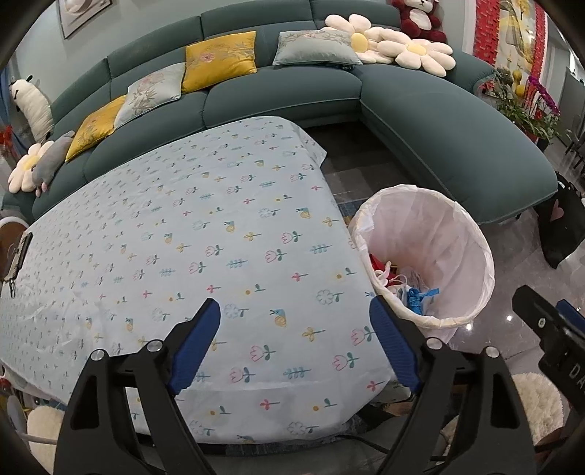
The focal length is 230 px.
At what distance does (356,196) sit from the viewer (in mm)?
902

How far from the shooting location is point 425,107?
565 millimetres

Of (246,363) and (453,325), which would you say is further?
(453,325)

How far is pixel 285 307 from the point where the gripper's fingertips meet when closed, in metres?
0.095

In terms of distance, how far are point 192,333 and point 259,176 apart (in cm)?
29.8

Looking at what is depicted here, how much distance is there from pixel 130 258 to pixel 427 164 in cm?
73.1

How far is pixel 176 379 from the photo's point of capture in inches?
2.20

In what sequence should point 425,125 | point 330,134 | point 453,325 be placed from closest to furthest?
point 453,325, point 425,125, point 330,134

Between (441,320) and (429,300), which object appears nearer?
(441,320)

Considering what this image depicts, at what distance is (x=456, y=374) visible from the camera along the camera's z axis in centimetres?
5.2

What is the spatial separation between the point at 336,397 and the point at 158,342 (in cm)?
16.8

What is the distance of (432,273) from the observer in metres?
0.416

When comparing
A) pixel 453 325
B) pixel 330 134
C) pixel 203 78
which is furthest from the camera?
pixel 330 134

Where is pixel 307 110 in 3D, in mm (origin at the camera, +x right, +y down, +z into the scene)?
(62, -544, 861)

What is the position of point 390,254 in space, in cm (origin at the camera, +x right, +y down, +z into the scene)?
(22.3, 4.0, 48.2)

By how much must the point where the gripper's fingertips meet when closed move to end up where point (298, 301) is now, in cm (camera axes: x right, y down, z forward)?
(0.6, 3.0, 9.1)

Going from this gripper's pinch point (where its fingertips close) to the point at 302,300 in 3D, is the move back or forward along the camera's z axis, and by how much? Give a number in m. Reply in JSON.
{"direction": "forward", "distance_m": 0.091}

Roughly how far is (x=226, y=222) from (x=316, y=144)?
399 millimetres

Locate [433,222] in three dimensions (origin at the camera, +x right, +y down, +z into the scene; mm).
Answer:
(274, -29, 380)

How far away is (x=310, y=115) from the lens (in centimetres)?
88.9

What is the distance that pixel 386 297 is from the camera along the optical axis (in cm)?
24.6

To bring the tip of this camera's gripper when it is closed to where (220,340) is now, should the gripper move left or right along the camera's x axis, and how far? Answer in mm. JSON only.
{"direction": "left", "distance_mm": 73}

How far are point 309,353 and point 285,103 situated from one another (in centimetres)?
90.9

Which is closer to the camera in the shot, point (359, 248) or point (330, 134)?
point (359, 248)

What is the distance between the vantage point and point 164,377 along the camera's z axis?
0.053 m

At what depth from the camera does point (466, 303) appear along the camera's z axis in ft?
0.903

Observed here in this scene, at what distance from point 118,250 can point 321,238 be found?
32.1 cm
